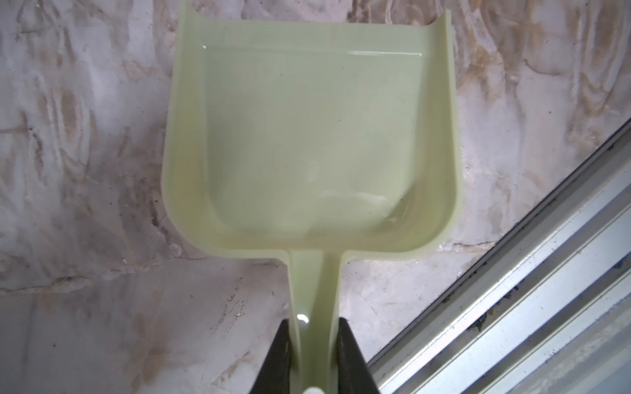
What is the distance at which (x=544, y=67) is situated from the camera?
0.118 meters

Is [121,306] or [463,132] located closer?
[463,132]

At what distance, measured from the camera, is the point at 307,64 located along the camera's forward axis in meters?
0.115

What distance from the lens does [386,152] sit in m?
0.113

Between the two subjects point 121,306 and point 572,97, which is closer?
point 572,97

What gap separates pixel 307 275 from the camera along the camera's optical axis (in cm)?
8.4

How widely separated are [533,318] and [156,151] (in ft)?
0.817

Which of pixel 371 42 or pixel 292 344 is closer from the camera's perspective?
pixel 292 344

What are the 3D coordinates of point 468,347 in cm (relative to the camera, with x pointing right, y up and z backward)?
(10.0, -8.2, -14.0)

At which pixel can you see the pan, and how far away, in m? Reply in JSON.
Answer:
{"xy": [314, 136], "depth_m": 0.113}

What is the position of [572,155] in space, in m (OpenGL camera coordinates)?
(0.144, 0.028, -0.122)

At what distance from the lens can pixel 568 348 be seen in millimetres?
135

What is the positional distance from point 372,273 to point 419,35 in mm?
126

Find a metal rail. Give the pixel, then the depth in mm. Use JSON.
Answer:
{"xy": [512, 307], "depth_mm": 135}

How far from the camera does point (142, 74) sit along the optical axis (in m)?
0.129

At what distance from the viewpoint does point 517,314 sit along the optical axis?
135mm

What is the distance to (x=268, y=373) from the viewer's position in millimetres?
62

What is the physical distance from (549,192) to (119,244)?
0.857 ft

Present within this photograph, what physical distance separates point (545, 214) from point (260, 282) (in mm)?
174
